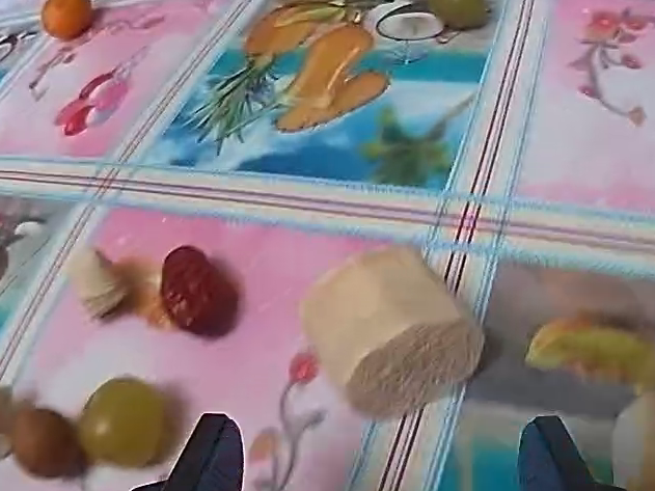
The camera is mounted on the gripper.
The chunk less wide than 1.8 cm? Answer: No.
